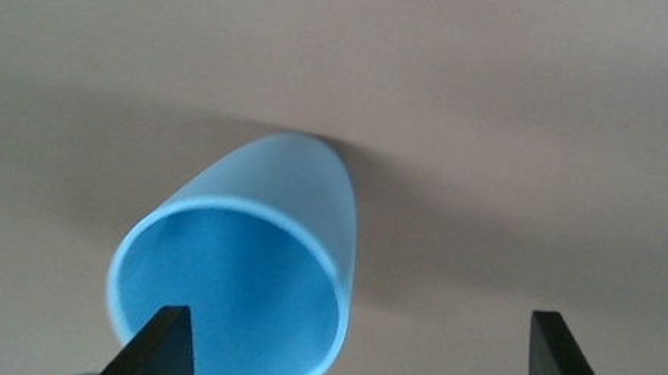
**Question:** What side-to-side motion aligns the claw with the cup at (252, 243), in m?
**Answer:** Left 0.059 m

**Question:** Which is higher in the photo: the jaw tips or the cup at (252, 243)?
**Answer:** The cup at (252, 243)

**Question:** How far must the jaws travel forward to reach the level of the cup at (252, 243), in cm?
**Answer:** 10.5 cm

